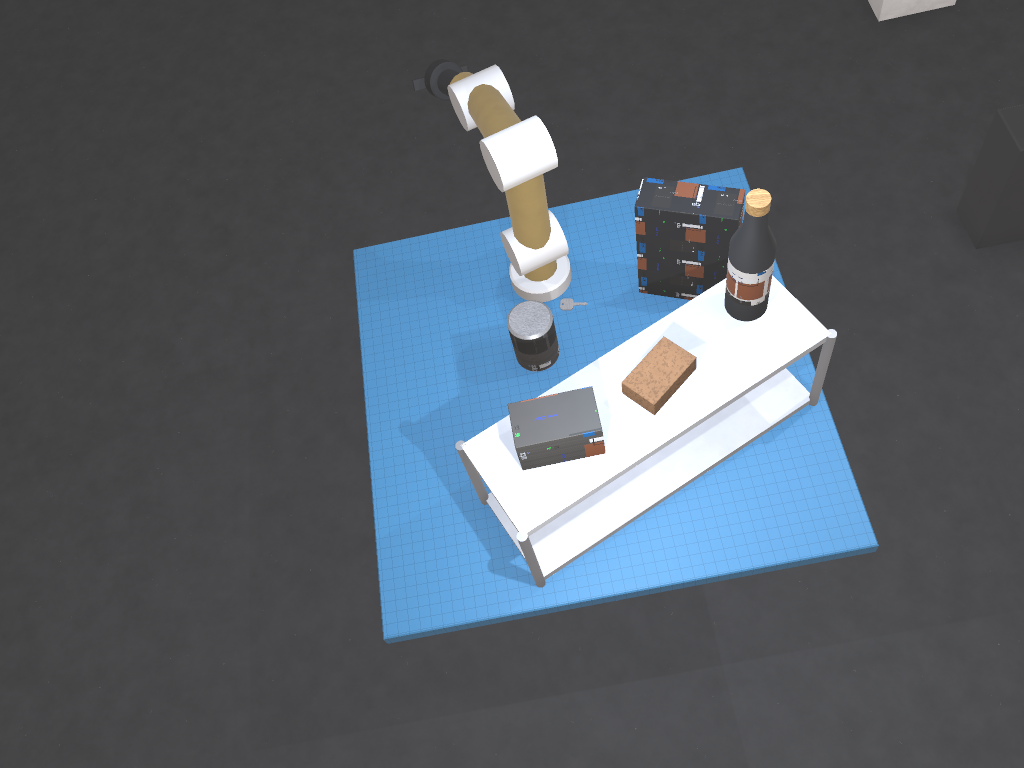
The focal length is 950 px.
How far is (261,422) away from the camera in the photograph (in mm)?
2409

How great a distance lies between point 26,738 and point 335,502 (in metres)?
0.84

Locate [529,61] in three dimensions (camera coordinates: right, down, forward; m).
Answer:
(0.053, -0.985, 2.897)

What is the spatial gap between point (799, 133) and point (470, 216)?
93.3cm

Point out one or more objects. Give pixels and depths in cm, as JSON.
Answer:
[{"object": "bottle", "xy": [751, 260], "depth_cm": 121.8}]

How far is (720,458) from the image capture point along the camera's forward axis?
1446 mm

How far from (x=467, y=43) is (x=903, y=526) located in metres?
1.93

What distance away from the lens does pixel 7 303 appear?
273.1cm

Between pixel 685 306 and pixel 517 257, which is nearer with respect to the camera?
pixel 685 306

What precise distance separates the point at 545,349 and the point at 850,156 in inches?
56.57

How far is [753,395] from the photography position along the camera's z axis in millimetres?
1489

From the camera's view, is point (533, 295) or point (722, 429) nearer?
point (722, 429)

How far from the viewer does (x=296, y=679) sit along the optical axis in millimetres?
2075

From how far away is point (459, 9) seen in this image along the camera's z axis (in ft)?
10.04

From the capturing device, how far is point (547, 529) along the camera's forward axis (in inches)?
56.36

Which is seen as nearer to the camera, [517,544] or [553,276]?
[517,544]

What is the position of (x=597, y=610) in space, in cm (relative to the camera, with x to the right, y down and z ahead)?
(18.5, 49.0, 205.1)

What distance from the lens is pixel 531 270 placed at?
62.15 inches
